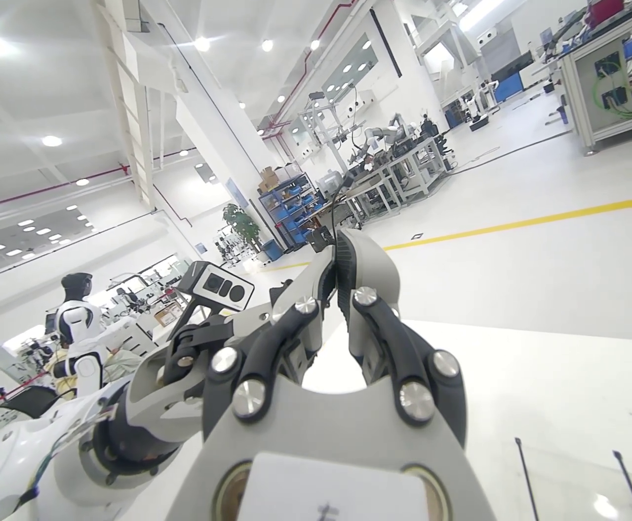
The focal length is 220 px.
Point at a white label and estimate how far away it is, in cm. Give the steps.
Position in the image: (335, 487)
Opposite edges: (246, 486), (425, 486)
Size in the image = 425 − 246 = 179 px
True size ≈ 3.5 cm
Distance = focal length × true size / size in the image = 220 × 3.5 / 179 = 4.3 cm
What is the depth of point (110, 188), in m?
5.868
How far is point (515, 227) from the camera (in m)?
1.732
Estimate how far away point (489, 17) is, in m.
4.551
